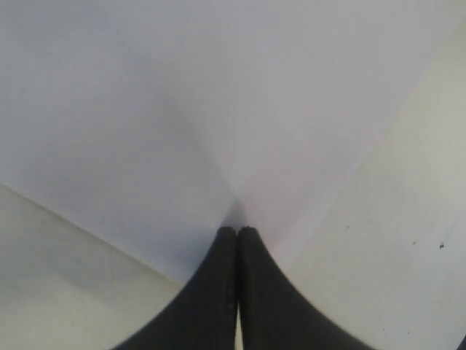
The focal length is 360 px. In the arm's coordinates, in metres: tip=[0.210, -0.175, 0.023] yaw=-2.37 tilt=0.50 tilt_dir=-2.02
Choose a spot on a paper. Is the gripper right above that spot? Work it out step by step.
Paper: pixel (162, 122)
Where the gripper would land: (230, 249)
Error right in the image ≈ -0.023 m
Error up in the image ≈ 0.044 m
Image right, in the arm's axes = (cos(yaw), sin(yaw)) = (cos(-2.37), sin(-2.37)) = (-0.717, -0.697)
Image up, in the arm's axes = (-sin(yaw), cos(yaw)) = (0.697, -0.717)
Move = error right · image right + error up · image up = -0.023 · (-0.717, -0.697) + 0.044 · (0.697, -0.717) = (0.047, -0.016) m
Goal = tip + move = (0.210, -0.175) + (0.047, -0.016) = (0.257, -0.191) m
Distance to move = √(0.047² + (-0.016)²) = 0.050 m
Lined up (within 0.02 m)? 0.050 ≥ 0.02, so no
